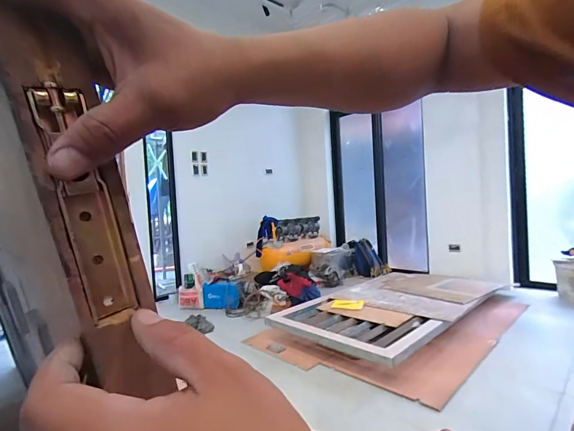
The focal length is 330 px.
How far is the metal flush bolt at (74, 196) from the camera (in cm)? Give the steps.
Opposite edges: (50, 81), (120, 322)
Real span ≈ 13.7 cm
Span in the image = √((120 − 50)² + (322 − 81)²) = 251 px
Depth = focal length × real span / span in the image = 330 × 13.7 / 251 = 18.0 cm
